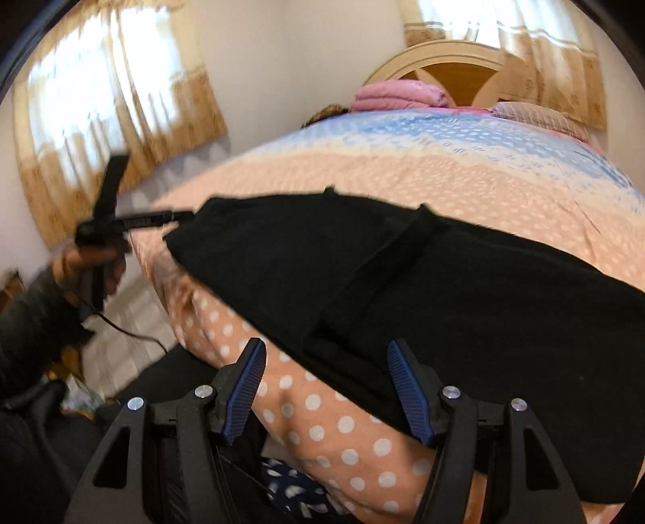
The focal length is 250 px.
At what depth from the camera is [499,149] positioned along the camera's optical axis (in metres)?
0.40

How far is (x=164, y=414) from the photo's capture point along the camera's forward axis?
0.06 m

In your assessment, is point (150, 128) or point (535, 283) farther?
point (150, 128)

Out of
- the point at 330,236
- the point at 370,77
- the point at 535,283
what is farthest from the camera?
the point at 370,77

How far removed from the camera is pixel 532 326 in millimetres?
96

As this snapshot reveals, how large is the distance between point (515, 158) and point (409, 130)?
37.6 cm

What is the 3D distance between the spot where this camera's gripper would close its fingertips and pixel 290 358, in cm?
3.5

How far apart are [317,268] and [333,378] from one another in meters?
0.09

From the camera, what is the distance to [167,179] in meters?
1.33

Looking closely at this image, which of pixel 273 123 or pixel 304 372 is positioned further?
pixel 273 123

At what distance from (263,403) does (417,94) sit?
1.61m

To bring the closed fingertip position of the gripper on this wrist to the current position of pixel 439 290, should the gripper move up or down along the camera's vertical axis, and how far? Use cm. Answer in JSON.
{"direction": "up", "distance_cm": 2.9}

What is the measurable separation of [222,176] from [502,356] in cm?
74.3

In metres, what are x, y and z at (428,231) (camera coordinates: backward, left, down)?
(-0.165, -0.074, -0.034)

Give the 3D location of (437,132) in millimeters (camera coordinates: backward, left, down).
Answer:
(-565, -321, -415)

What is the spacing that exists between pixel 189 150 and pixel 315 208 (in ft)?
5.48

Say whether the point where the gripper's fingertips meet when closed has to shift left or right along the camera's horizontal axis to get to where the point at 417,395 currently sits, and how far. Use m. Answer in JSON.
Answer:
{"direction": "right", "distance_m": 0.029}

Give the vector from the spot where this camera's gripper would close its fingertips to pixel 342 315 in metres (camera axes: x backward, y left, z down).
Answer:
(-0.012, -0.009, -0.016)

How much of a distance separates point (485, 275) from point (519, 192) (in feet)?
0.70

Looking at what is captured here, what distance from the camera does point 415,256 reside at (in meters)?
0.16

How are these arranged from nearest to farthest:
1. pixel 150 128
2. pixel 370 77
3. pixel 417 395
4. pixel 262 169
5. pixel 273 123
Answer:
pixel 417 395 → pixel 262 169 → pixel 150 128 → pixel 370 77 → pixel 273 123

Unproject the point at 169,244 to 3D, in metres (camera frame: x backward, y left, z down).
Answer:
(-0.309, 0.226, -0.049)

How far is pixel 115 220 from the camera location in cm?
19.3

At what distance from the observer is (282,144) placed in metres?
0.80

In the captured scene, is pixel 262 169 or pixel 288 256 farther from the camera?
pixel 262 169

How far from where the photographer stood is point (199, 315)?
21.2 cm

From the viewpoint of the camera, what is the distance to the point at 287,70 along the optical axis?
5.404 feet
